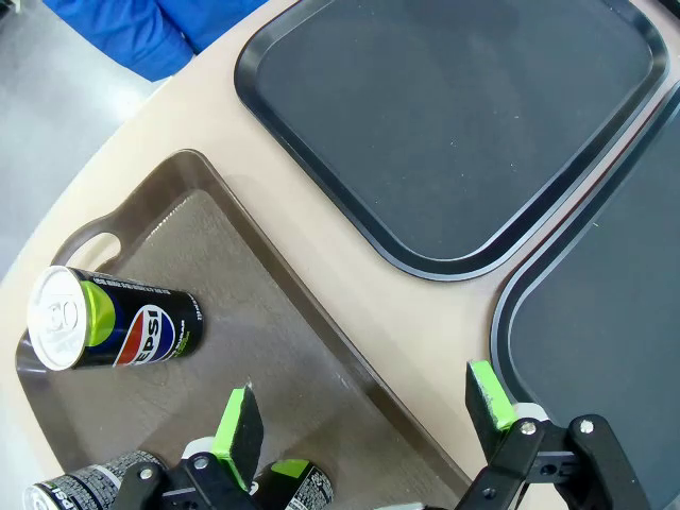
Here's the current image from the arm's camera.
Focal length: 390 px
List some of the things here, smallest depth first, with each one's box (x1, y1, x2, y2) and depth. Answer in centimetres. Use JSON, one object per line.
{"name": "black Pepsi can", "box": [28, 266, 204, 370], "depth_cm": 14.4}
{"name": "black tray", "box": [491, 87, 680, 508], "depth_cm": 21.4}
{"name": "black tray", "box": [235, 0, 666, 280], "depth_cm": 24.7}
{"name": "brown plastic tray", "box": [16, 150, 470, 510], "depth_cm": 27.1}

